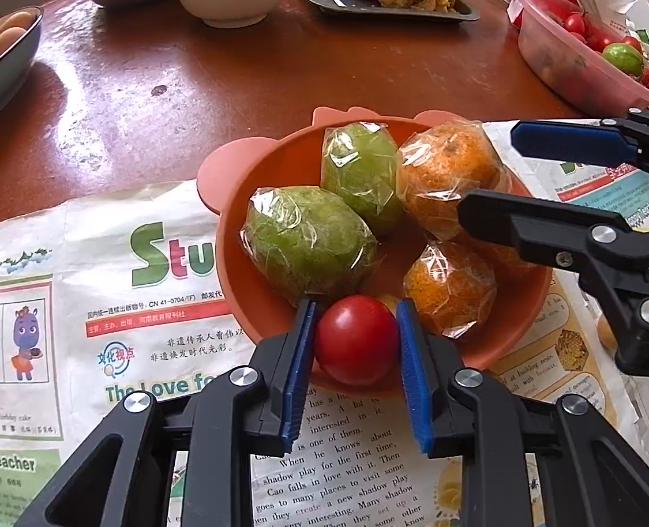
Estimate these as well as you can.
- nearer to lens (the round brown desk at x=182, y=77 / the orange bowl at x=273, y=302): The orange bowl
- nearest pick (the red tomato at x=356, y=339, the spot at x=382, y=42): The red tomato at x=356, y=339
- Distance (the round brown desk at x=182, y=77, the orange bowl at x=273, y=302): 18.6 centimeters
- camera depth of the spot at x=281, y=15: 27.0 centimeters
- the spot at x=286, y=130 depth from viewpoint: 19.9 centimeters
